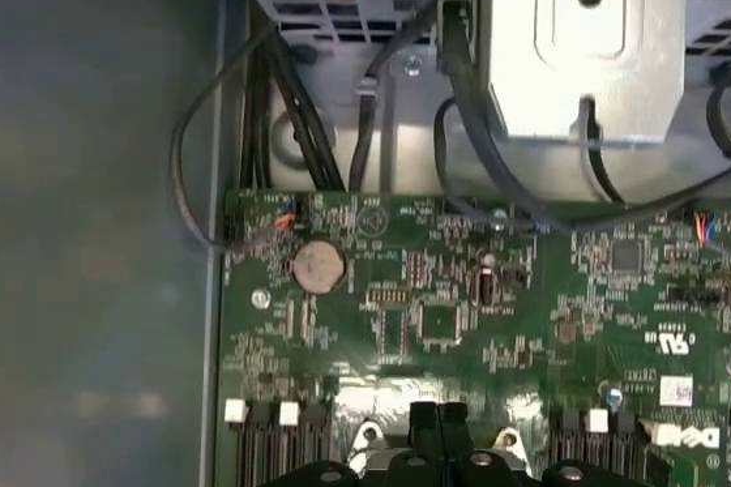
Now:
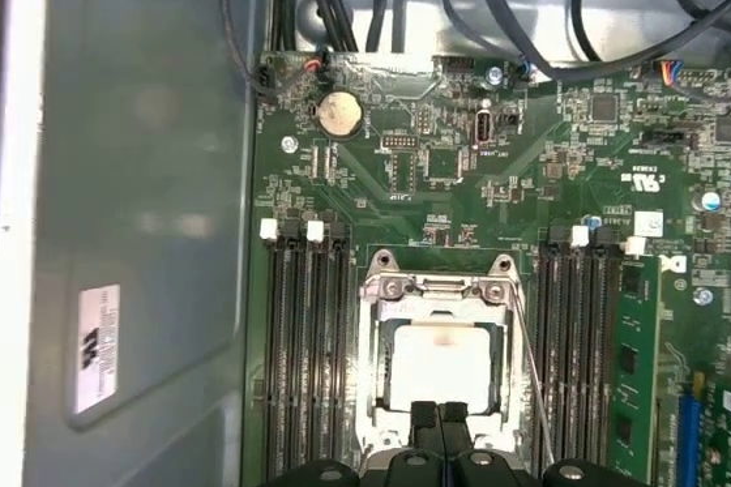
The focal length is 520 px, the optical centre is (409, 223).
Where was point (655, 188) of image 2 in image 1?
[684, 350]
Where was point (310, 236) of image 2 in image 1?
[283, 421]
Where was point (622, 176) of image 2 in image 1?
[645, 336]
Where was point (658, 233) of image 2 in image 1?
[687, 401]
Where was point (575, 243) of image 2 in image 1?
[592, 429]
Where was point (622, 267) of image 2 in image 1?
[646, 451]
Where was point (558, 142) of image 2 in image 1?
[571, 297]
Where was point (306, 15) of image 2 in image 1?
[281, 135]
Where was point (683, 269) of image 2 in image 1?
[716, 444]
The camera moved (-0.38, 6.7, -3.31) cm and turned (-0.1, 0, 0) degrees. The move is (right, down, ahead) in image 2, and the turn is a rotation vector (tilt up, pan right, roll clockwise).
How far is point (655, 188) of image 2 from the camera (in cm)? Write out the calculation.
In image 1: (684, 350)
Lens distortion: small
Corrected for the turn = (684, 350) rotated by (0.1, 0, 0) degrees = (684, 349)
Parallax in y = 349 − 188 = 161 px
Pixels from centre = 349 − 223 = 126 px
Depth = (focal length × move down − pixels from centre × move ahead) / parallax = (520 × 6.7 − 126 × (-3.31)) / 161 = (3484 − (-417.06)) / 161 = 3901.06 / 161 = 24.2 cm
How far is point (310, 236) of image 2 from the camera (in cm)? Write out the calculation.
In image 1: (283, 421)
Lens distortion: small
Corrected for the turn = (283, 421) rotated by (0.1, 0, 0) degrees = (283, 420)
Parallax in y = 420 − 236 = 184 px
Pixels from centre = 420 − 223 = 197 px
Depth = (focal length × move down − pixels from centre × move ahead) / parallax = (520 × 6.7 − 197 × (-3.31)) / 184 = (3484 − (-652.07)) / 184 = 4136.07 / 184 = 22.5 cm
